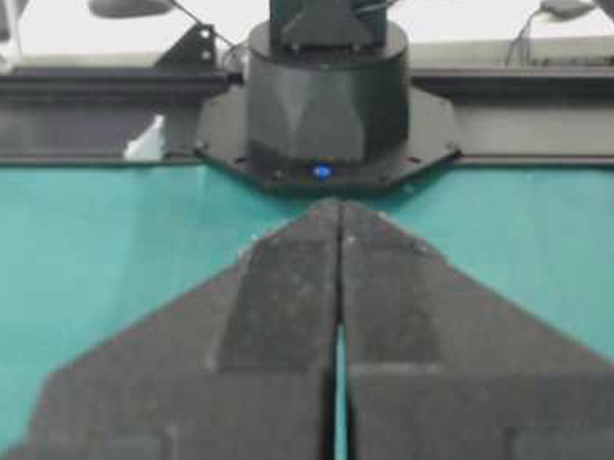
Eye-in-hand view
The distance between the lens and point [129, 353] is 4in.
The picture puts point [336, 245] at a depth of 5in.
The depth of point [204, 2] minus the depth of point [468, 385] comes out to 41in.
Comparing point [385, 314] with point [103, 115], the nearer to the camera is point [385, 314].
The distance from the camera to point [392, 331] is 4in.
